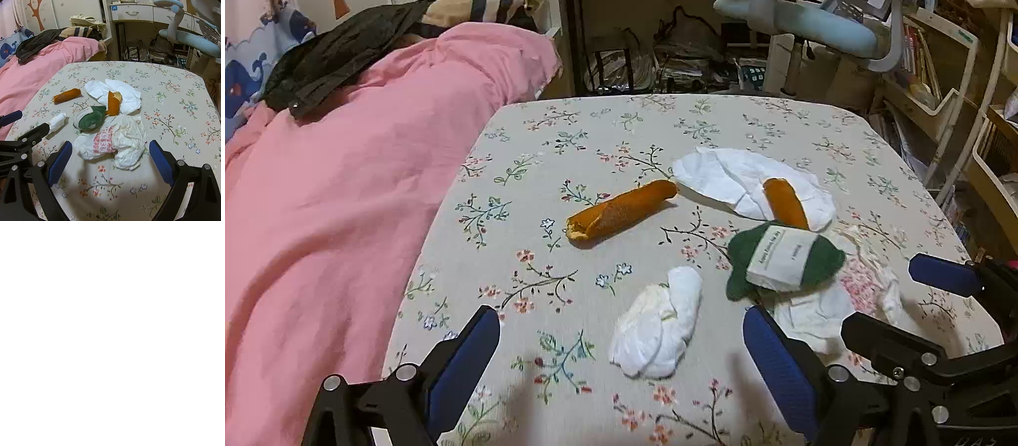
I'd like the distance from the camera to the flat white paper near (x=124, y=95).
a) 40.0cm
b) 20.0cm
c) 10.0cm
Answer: b
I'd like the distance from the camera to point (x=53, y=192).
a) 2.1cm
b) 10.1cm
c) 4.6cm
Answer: b
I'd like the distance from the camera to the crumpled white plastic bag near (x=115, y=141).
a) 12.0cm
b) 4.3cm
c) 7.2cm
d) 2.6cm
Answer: a
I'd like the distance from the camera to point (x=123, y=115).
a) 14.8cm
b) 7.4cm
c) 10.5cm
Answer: a
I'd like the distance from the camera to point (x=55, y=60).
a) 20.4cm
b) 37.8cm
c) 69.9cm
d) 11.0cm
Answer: b
